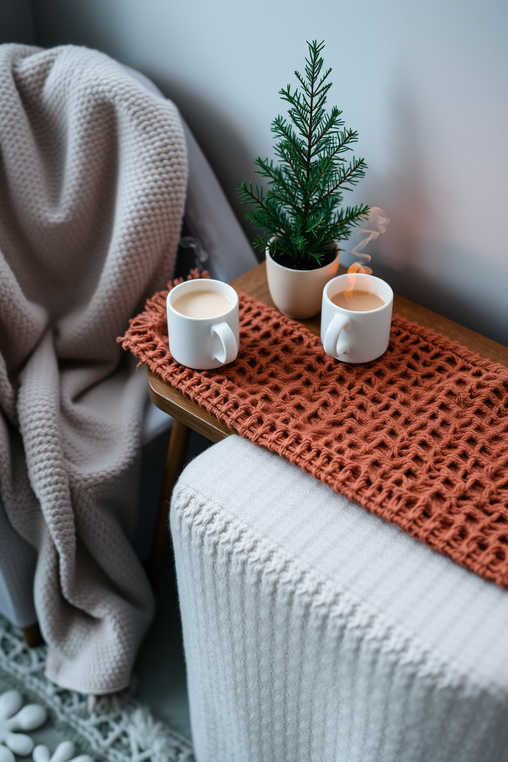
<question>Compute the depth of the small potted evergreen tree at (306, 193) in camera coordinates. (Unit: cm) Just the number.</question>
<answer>106.7</answer>
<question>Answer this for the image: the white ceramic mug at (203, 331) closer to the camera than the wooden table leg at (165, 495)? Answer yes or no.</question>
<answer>Yes</answer>
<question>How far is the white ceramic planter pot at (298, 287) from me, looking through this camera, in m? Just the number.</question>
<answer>1.110</answer>
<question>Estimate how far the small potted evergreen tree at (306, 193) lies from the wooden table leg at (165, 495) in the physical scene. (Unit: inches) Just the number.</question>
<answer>19.3</answer>
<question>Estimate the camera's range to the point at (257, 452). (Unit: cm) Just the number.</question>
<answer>98.9</answer>
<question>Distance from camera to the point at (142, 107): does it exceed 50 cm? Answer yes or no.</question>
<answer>Yes</answer>
